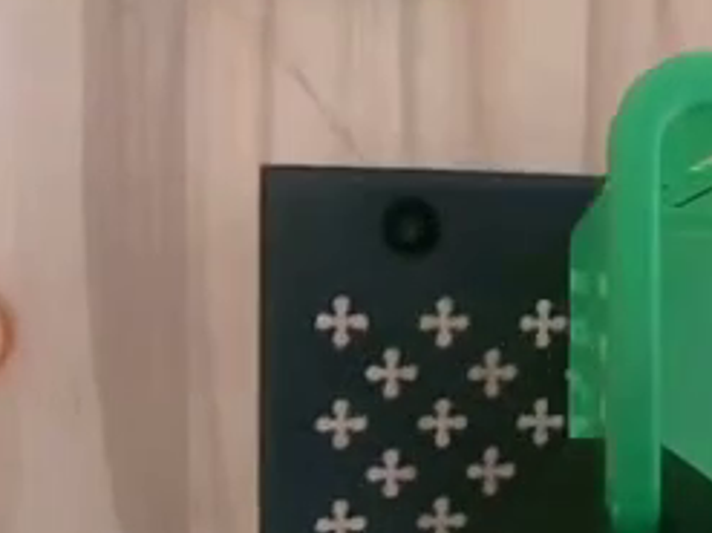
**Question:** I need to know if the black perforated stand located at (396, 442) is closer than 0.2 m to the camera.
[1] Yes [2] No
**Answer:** 1

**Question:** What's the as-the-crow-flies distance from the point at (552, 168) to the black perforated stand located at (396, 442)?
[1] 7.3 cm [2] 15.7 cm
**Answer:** 2

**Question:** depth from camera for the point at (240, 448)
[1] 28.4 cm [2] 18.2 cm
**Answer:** 1

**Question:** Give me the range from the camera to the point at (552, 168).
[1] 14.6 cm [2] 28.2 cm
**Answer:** 2

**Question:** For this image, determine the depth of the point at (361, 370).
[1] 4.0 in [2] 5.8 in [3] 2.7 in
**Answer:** 2

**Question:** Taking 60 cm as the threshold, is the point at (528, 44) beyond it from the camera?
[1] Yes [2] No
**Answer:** 2

